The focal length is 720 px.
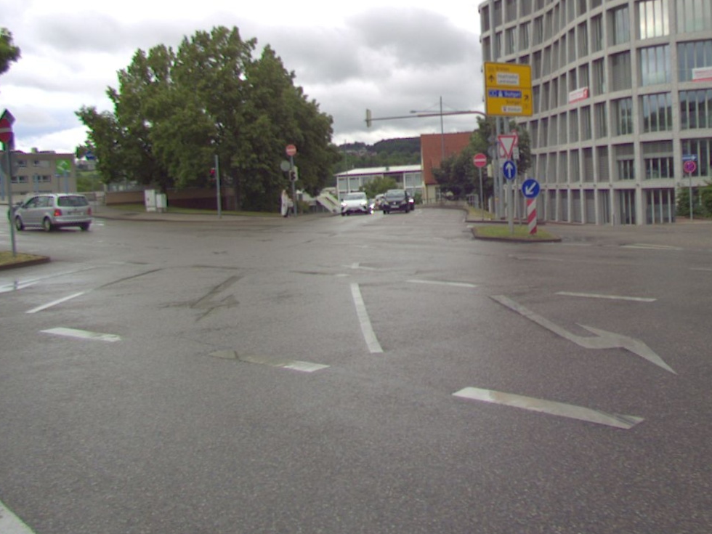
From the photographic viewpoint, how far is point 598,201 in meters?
60.0

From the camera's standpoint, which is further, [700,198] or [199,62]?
[700,198]

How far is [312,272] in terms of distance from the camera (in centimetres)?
1483

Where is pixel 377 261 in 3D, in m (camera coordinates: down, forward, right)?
(-0.11, 16.17, 0.51)

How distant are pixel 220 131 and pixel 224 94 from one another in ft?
8.97

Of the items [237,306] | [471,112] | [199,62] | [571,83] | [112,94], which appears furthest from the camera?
[571,83]

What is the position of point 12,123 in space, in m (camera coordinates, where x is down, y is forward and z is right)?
(-3.44, 18.81, -8.17)

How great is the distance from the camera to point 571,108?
63.5 metres

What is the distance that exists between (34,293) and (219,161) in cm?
3474

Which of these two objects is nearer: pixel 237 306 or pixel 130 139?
pixel 237 306

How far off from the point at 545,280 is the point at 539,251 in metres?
5.83

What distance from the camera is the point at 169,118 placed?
1797 inches

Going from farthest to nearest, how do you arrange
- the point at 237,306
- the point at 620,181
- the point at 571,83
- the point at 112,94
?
the point at 571,83, the point at 620,181, the point at 112,94, the point at 237,306

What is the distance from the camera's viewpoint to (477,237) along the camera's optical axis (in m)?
21.9

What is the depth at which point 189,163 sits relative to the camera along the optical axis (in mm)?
46632

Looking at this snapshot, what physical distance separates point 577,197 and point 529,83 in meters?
44.1

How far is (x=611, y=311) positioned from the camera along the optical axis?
28.7ft

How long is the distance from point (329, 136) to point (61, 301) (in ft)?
155

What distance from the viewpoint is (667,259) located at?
573 inches

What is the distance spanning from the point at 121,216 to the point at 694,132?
133ft

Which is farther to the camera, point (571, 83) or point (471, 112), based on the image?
point (571, 83)

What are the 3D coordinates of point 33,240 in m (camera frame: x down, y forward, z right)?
(-1.14, 30.78, -12.41)

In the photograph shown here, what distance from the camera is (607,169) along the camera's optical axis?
192 ft
